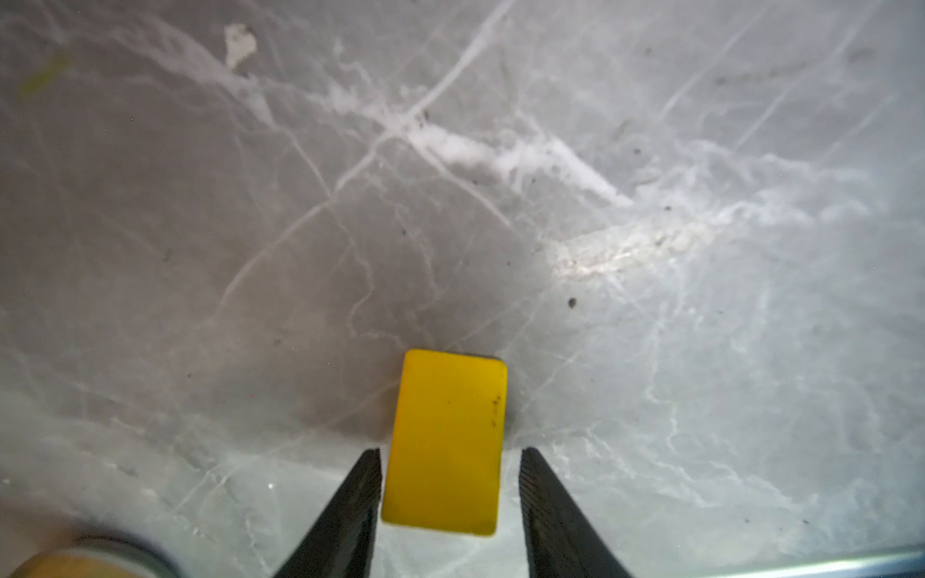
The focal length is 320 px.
In the gripper's camera frame: up or down to point at the yellow block located at x=444, y=458?
A) down B) up
B

distance camera the yellow block located at x=444, y=458
A) 8.4 cm B) 18.4 cm C) 40.2 cm D) 3.9 cm
A

In which direction and by how much should the end effector translate sideways to align with the yellow block located at x=444, y=458?
Left by 0.1 cm.

